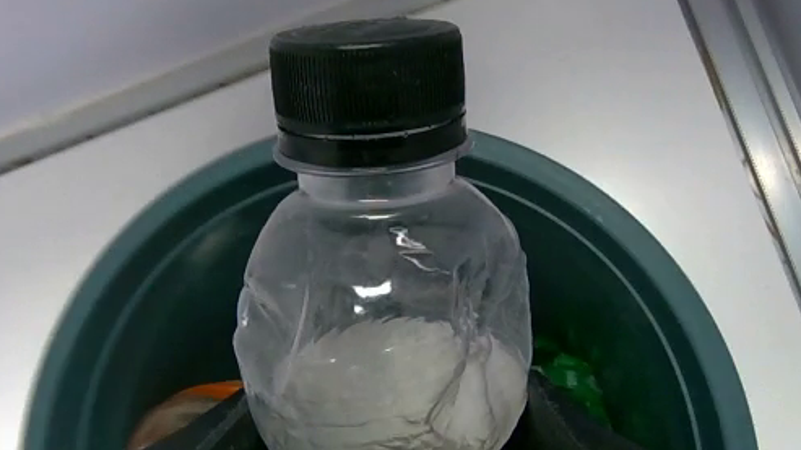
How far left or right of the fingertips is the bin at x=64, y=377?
Left: 11.5cm.
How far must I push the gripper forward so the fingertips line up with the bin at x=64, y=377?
3.7cm.
